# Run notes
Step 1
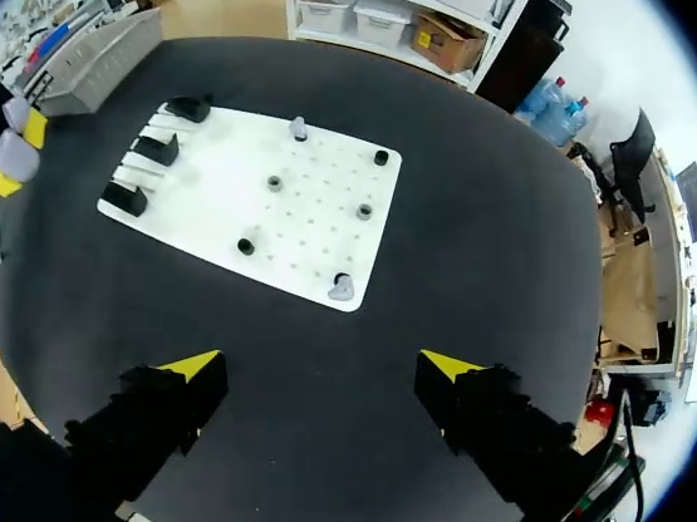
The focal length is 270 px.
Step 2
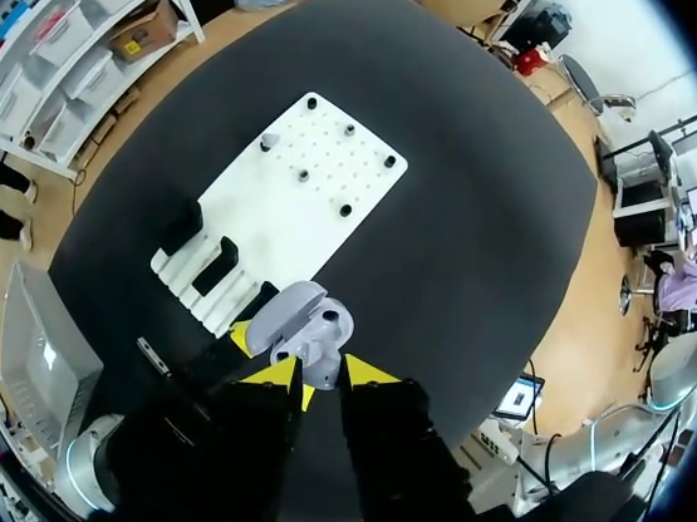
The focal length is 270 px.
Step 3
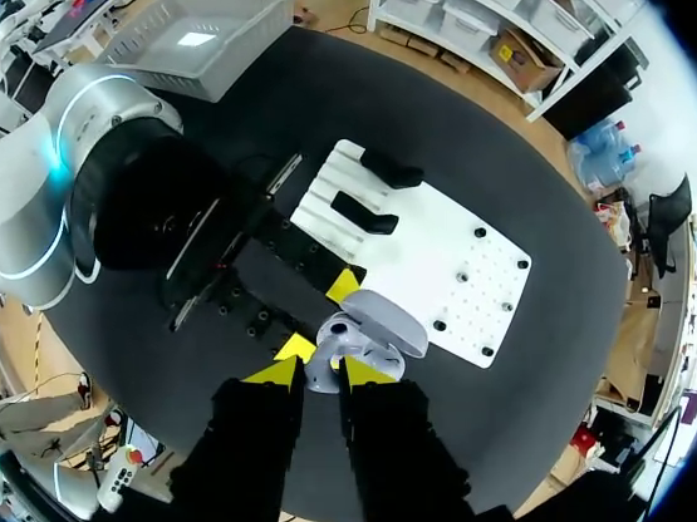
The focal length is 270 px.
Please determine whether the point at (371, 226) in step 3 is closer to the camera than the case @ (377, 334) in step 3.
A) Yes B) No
B

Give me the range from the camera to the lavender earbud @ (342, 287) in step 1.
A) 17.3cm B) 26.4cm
A

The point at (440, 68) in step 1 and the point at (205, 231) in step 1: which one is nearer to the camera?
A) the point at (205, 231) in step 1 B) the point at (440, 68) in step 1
A

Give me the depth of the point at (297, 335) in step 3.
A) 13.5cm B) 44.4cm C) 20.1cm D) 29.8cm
A

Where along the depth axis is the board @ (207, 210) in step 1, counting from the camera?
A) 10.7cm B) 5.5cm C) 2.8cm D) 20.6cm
D

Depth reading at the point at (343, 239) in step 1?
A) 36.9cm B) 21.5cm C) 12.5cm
B

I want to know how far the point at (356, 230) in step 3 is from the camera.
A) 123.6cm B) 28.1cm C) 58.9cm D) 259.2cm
B

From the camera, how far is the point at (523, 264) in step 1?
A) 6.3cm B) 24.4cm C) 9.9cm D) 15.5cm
B

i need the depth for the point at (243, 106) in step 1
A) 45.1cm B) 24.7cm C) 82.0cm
B

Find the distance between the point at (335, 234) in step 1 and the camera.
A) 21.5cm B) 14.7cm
A

